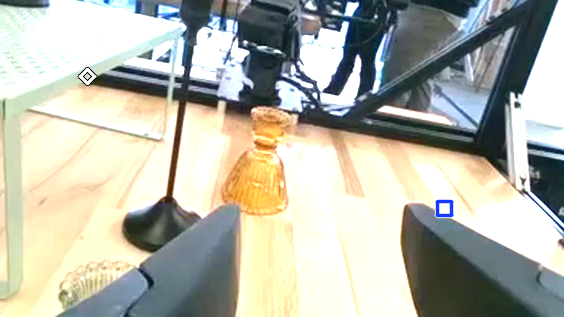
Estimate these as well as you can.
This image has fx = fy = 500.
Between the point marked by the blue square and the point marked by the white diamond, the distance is 44.4 centimetres.
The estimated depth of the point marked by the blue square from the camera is 61.8 centimetres.
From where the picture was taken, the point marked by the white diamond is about 36.5 centimetres away.
